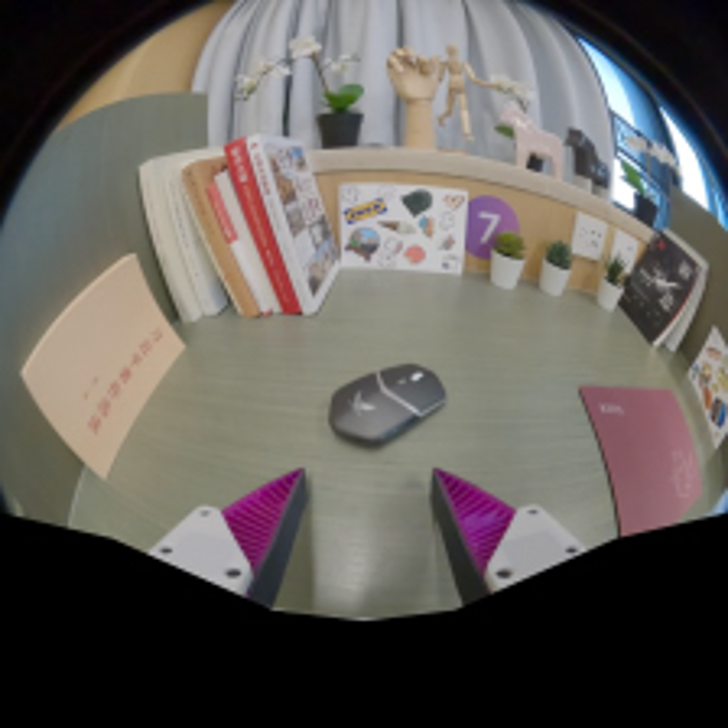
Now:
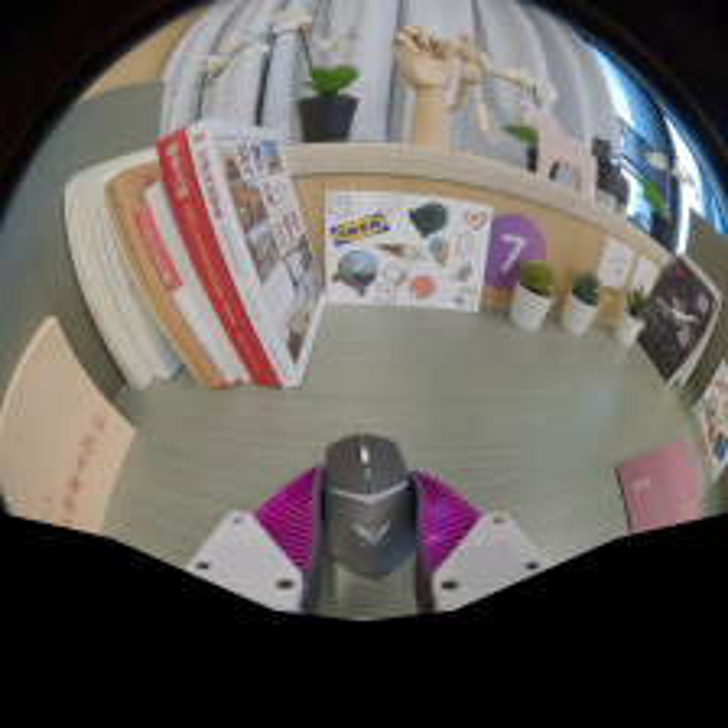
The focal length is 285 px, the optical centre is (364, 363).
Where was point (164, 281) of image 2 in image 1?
[225, 235]
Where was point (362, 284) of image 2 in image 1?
[368, 252]
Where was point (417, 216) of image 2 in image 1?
[408, 200]
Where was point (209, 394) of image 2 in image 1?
[247, 322]
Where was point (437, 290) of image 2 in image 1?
[426, 257]
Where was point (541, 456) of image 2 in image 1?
[498, 365]
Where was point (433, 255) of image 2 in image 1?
[422, 229]
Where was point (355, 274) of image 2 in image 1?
[363, 245]
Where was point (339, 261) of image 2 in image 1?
[350, 235]
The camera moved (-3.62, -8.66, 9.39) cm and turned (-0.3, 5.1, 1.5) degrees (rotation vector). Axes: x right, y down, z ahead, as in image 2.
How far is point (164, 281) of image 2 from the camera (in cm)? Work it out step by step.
Same point in image 1: (225, 235)
Lens distortion: too large to triangulate
Estimated depth: about 18.2 cm
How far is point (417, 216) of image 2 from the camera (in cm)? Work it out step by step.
Same point in image 1: (408, 200)
Lens distortion: too large to triangulate
Estimated depth: about 31.1 cm
